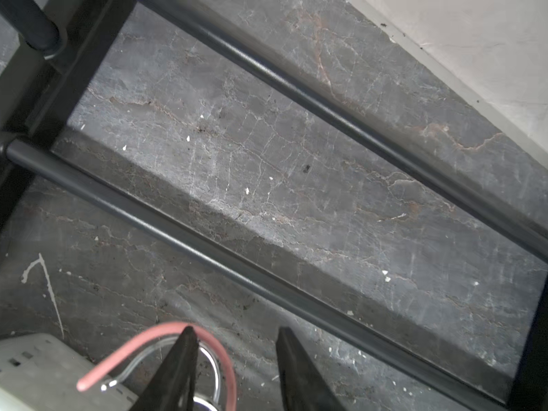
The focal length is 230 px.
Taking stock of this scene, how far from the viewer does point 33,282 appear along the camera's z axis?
0.525 ft

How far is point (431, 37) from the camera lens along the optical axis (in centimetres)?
28.5

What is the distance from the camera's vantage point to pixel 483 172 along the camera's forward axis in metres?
0.297

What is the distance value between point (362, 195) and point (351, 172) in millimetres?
25

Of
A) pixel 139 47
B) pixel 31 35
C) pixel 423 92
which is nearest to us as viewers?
pixel 31 35

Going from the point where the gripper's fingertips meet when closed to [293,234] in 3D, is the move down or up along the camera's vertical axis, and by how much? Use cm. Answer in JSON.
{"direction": "up", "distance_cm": 2.5}

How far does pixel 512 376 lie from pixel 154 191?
1.367ft

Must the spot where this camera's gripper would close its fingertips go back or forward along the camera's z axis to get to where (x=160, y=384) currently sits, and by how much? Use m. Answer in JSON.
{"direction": "back", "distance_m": 0.034}

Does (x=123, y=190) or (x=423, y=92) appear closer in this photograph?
(x=123, y=190)

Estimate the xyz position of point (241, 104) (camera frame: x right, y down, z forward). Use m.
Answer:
(-0.033, -0.091, 0.219)

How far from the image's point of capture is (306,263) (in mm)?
228

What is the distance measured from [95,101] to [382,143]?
0.892ft

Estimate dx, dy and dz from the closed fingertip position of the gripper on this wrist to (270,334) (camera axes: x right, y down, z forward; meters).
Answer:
(0.009, 0.061, 0.121)

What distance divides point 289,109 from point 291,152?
0.040 metres

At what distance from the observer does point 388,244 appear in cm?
25.6

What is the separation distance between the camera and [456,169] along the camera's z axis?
0.286 m

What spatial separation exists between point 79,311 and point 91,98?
0.559 ft

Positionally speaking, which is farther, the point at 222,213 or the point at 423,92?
the point at 423,92

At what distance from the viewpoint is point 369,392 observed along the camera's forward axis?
240 mm

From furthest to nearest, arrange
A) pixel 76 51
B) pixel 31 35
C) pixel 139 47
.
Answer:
pixel 139 47
pixel 76 51
pixel 31 35

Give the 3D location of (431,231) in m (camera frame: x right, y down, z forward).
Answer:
(0.164, 0.026, 0.271)

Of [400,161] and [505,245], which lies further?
[505,245]

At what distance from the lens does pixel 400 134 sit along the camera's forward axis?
26.8cm

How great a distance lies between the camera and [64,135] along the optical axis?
172 mm

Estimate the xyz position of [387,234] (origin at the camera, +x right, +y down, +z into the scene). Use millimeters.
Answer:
(114, 27, 256)

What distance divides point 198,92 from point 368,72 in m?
0.182

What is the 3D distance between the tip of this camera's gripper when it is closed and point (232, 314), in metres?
0.122
